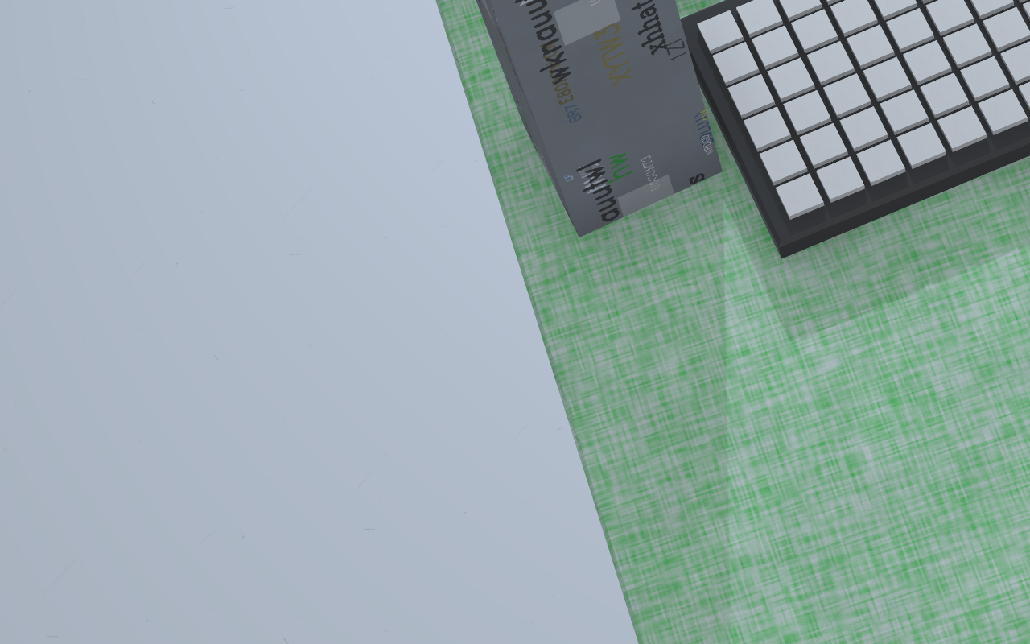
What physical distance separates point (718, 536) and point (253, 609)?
0.760 m

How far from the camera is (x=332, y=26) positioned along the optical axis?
2141 millimetres

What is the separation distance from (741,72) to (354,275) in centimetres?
76.3

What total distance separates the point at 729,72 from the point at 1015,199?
0.139 meters

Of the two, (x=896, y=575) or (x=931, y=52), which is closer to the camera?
(x=896, y=575)

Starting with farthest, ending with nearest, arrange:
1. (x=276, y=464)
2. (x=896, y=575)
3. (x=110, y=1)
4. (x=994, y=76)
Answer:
(x=110, y=1)
(x=276, y=464)
(x=994, y=76)
(x=896, y=575)

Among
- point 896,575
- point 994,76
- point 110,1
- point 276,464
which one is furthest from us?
point 110,1

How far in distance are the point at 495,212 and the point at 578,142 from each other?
2.608 feet

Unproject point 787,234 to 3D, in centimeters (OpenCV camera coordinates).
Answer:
(11.7, -3.8, 126.9)

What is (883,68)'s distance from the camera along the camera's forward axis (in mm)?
1295

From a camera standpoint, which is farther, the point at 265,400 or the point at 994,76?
the point at 265,400

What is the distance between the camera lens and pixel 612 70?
1211 mm

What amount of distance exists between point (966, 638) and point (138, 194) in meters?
1.051

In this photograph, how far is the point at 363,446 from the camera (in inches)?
77.70

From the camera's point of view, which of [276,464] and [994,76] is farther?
[276,464]

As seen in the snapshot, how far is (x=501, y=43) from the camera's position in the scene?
1.205 metres

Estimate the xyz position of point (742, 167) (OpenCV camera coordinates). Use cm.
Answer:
(10.0, -6.8, 129.1)

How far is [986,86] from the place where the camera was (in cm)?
128.0

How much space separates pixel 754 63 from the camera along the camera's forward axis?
131.0cm

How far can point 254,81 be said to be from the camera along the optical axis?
2132 millimetres

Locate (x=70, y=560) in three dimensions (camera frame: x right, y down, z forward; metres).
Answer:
(-0.299, 0.160, 1.978)

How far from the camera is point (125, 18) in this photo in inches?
85.94

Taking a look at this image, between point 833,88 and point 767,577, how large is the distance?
0.745 feet
